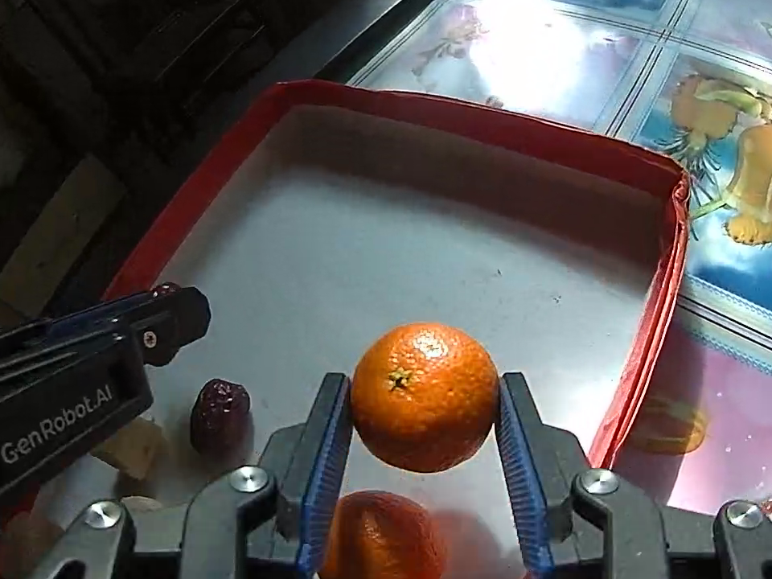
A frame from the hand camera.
<question>How wide should I open the fingers to get around the mandarin at pixel column 424, row 389?
1. 120mm
2. 64mm
3. 34mm
4. 226mm</question>
<answer>3. 34mm</answer>
